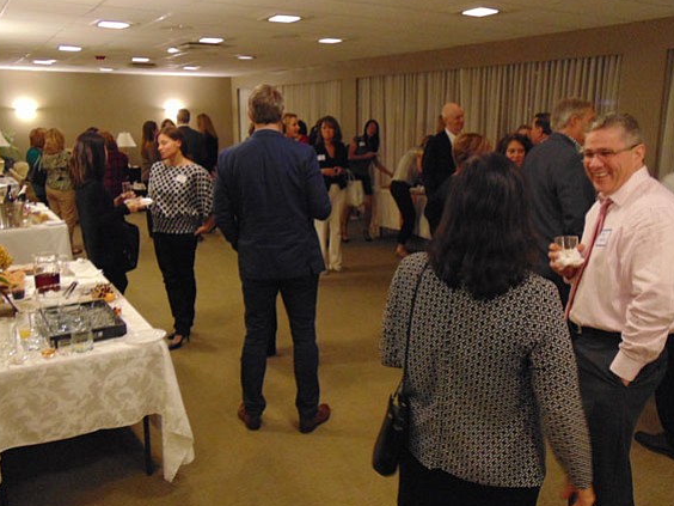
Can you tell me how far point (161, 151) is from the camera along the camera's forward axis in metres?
3.80

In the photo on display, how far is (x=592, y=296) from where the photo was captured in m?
1.85

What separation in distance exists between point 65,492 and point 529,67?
19.0 ft

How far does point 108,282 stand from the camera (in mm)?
3157

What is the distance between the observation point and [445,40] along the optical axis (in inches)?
254

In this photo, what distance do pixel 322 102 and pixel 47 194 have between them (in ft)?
16.2

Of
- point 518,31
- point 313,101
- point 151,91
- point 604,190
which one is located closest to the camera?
point 604,190

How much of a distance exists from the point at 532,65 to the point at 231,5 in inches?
137

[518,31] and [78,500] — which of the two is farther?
[518,31]

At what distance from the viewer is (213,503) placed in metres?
2.54

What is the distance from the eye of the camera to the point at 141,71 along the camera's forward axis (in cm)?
1171

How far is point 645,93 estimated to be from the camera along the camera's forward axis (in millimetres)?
5263

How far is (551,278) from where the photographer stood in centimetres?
308

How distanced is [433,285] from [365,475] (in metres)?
1.60

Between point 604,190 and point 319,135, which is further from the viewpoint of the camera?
point 319,135

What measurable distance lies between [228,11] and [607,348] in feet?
12.7

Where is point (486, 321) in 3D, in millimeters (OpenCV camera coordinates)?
(329, 149, 1328)

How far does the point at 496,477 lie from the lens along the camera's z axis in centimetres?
140

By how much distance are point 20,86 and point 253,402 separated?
10.5m

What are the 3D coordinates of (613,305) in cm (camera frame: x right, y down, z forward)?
(82, 16, 180)

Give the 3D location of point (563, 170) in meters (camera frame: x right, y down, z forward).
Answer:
(1.05, -0.38, 2.80)

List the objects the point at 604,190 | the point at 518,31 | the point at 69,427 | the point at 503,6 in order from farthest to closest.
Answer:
the point at 518,31, the point at 503,6, the point at 69,427, the point at 604,190

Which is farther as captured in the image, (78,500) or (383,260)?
(383,260)
